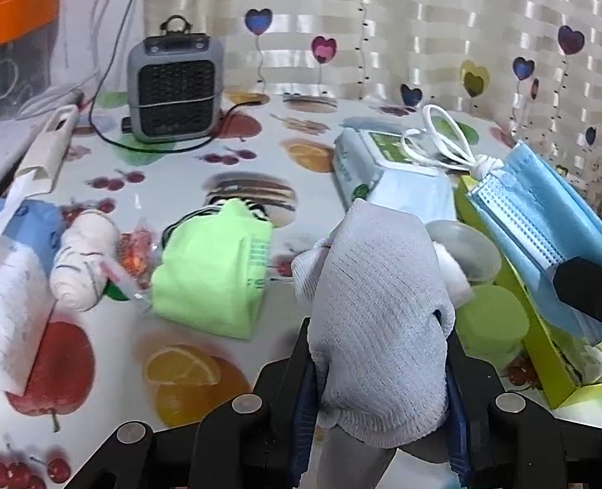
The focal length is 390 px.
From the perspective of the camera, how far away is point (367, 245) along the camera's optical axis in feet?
0.363

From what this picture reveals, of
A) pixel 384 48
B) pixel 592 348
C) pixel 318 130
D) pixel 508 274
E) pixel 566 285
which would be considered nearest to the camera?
pixel 566 285

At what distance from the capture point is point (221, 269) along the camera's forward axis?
288 millimetres

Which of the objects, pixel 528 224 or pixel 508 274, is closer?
pixel 528 224

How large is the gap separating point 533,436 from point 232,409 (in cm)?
6.3

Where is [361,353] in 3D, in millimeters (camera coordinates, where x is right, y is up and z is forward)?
(13, -25, 87)

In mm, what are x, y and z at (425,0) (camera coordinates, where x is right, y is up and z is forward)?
(197, 420, 552)

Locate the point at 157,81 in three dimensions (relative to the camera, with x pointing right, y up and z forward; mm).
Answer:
(-173, 183, 407)

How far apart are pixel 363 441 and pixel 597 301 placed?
91 mm

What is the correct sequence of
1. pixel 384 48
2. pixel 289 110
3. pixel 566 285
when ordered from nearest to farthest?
pixel 566 285, pixel 289 110, pixel 384 48

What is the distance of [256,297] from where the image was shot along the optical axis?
0.294 metres

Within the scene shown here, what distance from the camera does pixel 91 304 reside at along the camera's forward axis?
0.270m

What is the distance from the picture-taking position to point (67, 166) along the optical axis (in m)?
0.418

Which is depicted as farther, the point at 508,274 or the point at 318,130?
the point at 318,130

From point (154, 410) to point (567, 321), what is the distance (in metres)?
0.237

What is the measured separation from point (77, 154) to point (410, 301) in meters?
0.492

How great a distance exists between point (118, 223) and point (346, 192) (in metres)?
0.232

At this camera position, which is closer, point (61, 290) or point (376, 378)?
point (376, 378)

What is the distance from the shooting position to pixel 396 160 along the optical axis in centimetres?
35.3

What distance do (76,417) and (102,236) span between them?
0.137 m

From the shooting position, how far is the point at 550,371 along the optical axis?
24.3 centimetres

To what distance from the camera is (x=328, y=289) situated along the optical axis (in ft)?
0.336

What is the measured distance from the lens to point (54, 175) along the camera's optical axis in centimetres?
38.4
